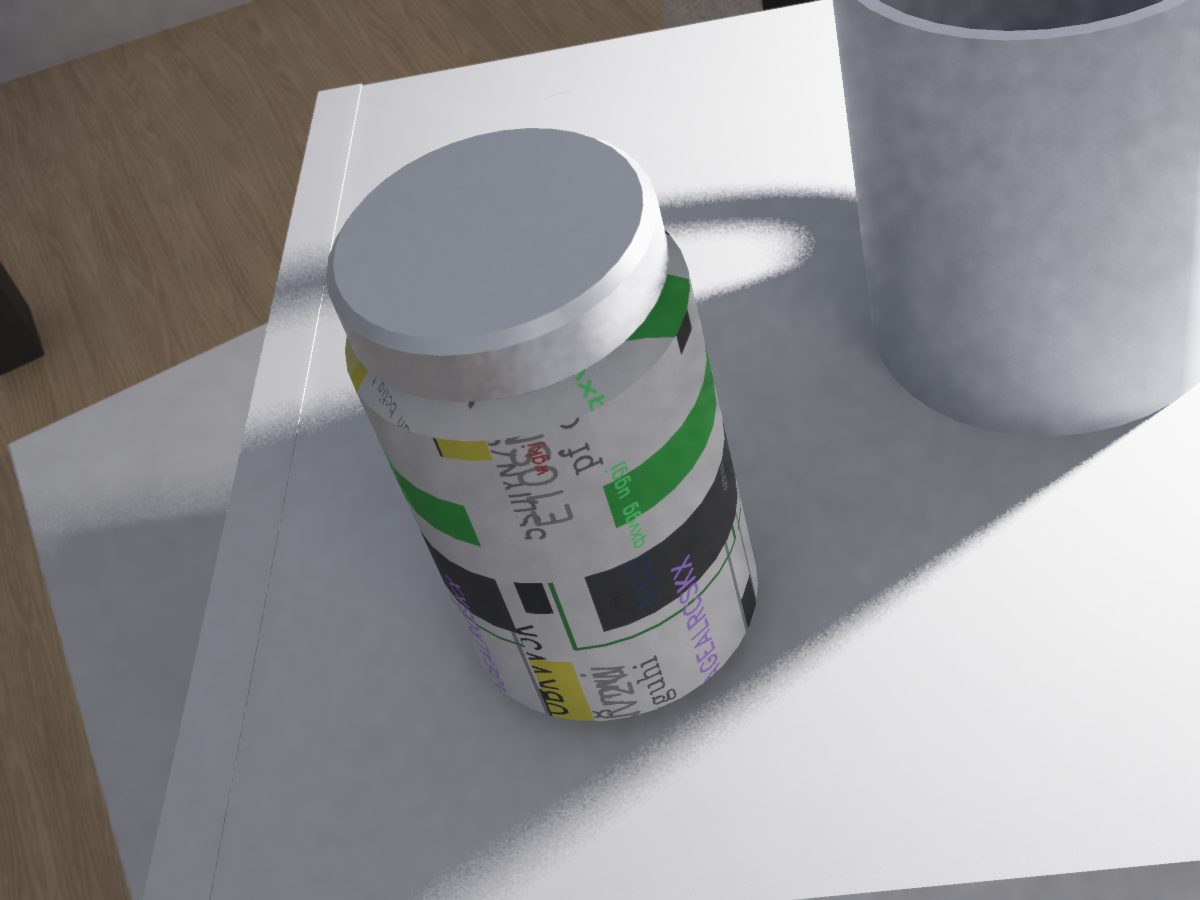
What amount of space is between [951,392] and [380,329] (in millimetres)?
158

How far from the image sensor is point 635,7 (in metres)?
2.747

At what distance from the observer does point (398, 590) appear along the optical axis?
1.239ft

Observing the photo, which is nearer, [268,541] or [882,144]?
[882,144]

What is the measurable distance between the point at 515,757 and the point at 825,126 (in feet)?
0.721

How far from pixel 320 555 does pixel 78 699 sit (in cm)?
66.9

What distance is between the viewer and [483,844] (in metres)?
0.326

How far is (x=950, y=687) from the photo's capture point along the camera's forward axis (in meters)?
0.327

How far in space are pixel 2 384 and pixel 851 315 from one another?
2.224 meters

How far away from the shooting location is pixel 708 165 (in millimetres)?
463

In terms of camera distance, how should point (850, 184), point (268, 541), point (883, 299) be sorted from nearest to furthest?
point (883, 299)
point (268, 541)
point (850, 184)

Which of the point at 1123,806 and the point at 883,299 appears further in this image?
the point at 883,299

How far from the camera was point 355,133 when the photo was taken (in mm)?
514

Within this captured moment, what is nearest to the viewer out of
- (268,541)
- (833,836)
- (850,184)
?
(833,836)

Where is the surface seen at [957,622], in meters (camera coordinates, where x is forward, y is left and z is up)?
(0.338, -0.076, -0.037)

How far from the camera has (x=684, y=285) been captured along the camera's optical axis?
0.286 m

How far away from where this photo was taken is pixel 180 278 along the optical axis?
2.495 metres

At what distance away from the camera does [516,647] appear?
0.320m

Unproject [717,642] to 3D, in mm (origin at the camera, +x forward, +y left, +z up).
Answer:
(330, -24, -40)

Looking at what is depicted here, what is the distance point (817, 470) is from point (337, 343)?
147mm

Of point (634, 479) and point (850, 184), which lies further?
point (850, 184)

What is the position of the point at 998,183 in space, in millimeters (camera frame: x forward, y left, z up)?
(317, -80, 53)

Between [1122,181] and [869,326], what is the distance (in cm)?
9.9
